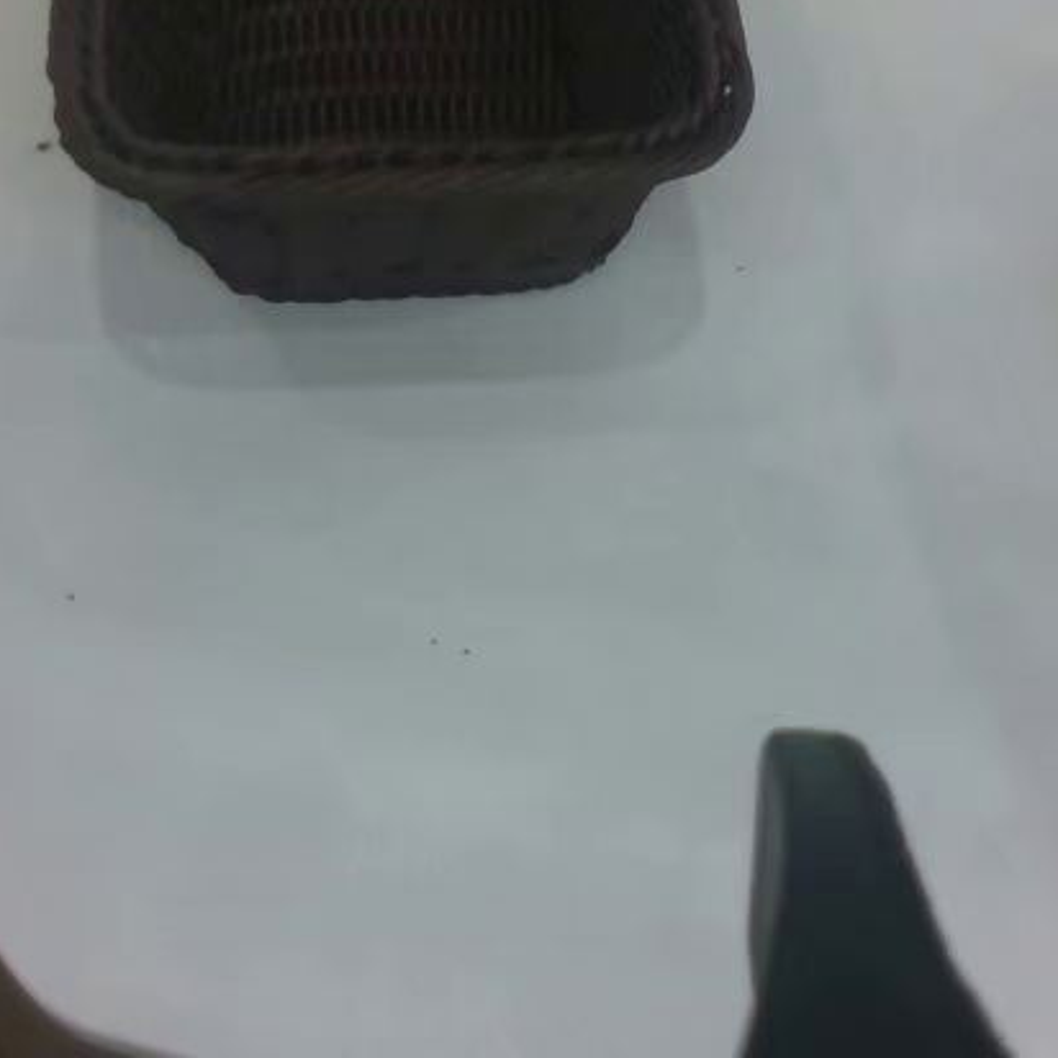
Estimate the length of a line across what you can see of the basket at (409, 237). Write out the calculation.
Actual span ~ 19.6 cm
Edge pixels: (47, 64), (751, 64)
Span in pixels = 751 - 47 = 704 px
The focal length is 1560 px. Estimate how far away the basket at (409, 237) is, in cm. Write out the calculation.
Depth = focal length * actual span / span in pixels = 1560 * 19.6 / 704 = 43.4 cm
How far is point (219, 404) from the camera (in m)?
0.505
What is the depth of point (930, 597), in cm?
48.8
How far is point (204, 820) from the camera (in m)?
0.435
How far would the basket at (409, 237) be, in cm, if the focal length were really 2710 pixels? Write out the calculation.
Depth = focal length * actual span / span in pixels = 2710 * 19.6 / 704 = 75.4 cm
